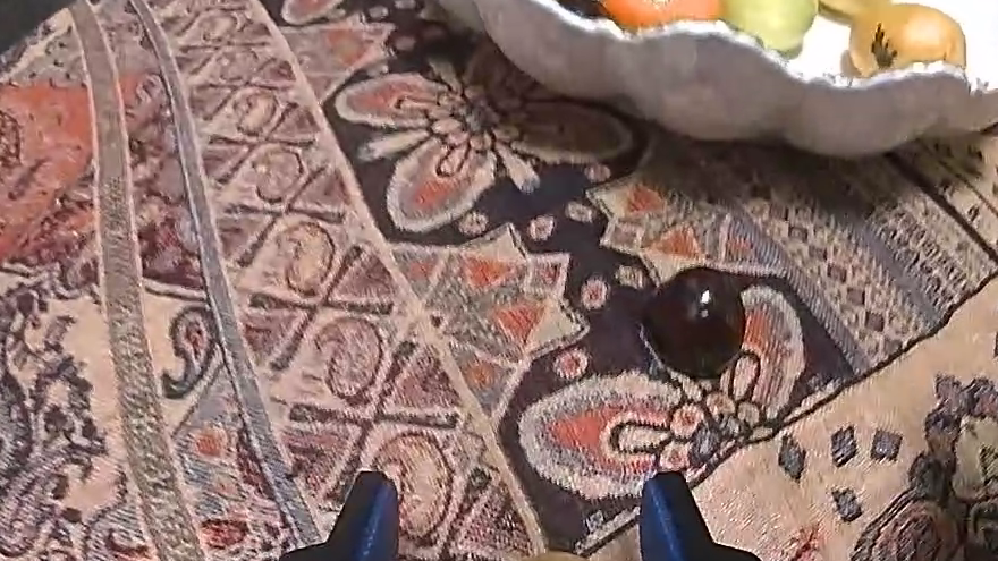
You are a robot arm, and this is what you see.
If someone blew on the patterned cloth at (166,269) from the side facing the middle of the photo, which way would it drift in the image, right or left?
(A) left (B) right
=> A
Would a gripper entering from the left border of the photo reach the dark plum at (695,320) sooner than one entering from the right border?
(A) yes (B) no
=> B
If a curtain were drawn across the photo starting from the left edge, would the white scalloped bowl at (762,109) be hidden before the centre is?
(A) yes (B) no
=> B
